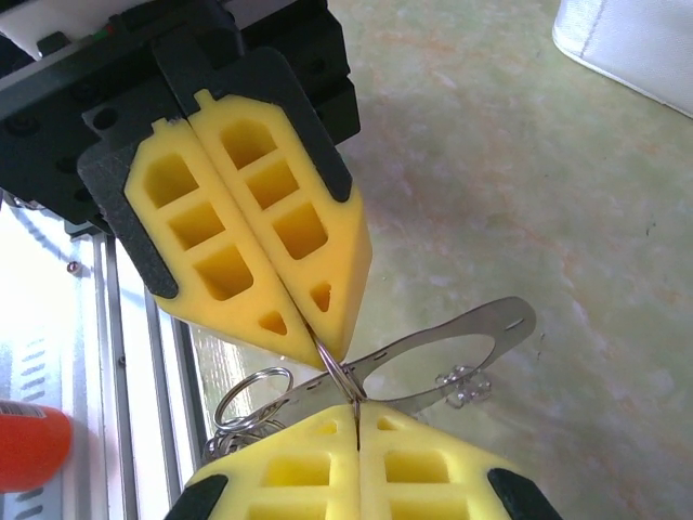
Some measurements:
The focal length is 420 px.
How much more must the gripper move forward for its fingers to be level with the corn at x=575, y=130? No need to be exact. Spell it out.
No corn visible
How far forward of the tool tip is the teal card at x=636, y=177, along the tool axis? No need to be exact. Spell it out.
Teal card not visible
